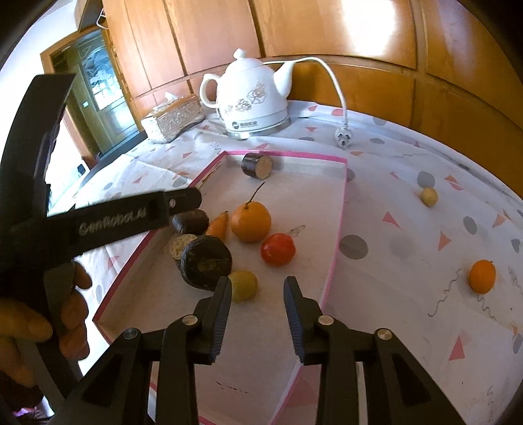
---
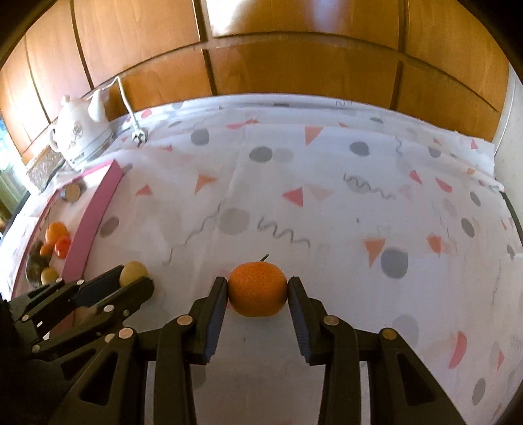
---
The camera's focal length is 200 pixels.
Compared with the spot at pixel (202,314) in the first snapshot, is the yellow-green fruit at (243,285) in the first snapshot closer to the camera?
no

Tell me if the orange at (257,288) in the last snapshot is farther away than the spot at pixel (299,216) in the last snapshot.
no

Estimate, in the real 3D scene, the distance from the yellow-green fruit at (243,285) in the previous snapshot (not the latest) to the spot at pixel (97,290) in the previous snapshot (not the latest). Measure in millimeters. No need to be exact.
Approximately 223mm.

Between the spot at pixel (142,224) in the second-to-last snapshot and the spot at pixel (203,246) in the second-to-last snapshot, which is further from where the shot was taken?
My answer is the spot at pixel (203,246) in the second-to-last snapshot.

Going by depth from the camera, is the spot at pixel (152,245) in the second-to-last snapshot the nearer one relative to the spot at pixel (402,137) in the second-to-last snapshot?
yes

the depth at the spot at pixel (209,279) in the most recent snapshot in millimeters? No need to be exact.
Its depth is about 156mm.

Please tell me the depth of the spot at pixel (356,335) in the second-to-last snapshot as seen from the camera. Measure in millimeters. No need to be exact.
The depth is 70mm.

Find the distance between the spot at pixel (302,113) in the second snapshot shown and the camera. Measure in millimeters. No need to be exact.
Maybe 313mm.

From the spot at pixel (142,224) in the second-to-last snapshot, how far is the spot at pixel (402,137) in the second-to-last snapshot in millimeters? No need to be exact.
Roughly 448mm.

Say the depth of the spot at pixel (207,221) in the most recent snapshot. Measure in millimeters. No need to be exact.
193mm, roughly.

